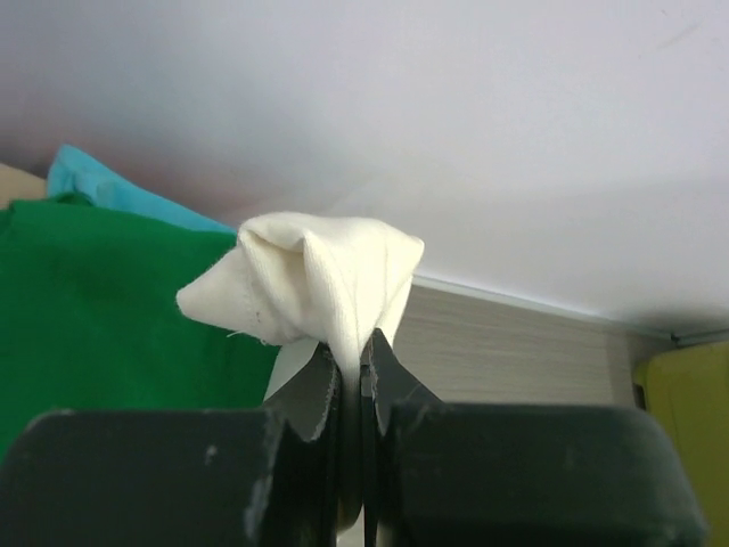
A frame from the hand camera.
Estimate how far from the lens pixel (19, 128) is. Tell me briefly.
12.4 inches from the camera.

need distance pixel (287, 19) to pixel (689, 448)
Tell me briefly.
About 31.9 inches, straight-line.

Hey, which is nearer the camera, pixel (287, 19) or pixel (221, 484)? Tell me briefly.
pixel (221, 484)

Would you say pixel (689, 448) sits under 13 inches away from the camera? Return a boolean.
False

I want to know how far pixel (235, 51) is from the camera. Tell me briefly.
It's 9.9 inches away.

